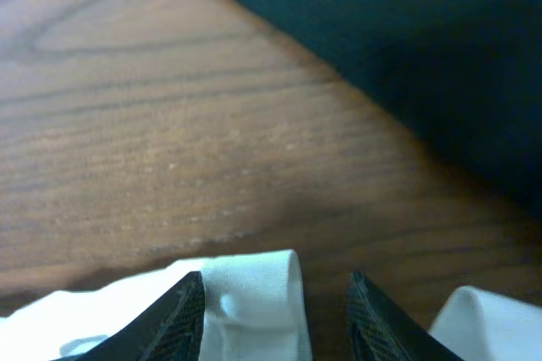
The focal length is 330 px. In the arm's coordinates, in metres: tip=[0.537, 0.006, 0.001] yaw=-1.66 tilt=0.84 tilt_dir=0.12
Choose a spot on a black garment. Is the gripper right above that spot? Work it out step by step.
Black garment: pixel (477, 68)
Where the gripper would land: (274, 298)
Error right in the image ~ 0.065 m
Error up in the image ~ 0.067 m
Image right, in the arm's axes = (cos(yaw), sin(yaw)) = (cos(-1.66), sin(-1.66)) = (-0.089, -0.996)
Image up, in the arm's axes = (-sin(yaw), cos(yaw)) = (0.996, -0.089)
Move = error right * image right + error up * image up = 0.065 * (-0.089, -0.996) + 0.067 * (0.996, -0.089) = (0.061, -0.071) m
Target = tip + move = (0.537, 0.006) + (0.061, -0.071) = (0.598, -0.065) m
Length of the move = sqrt(0.061**2 + (-0.071)**2) = 0.094 m
Lined up (within 0.02 m)? 0.094 >= 0.02, so no
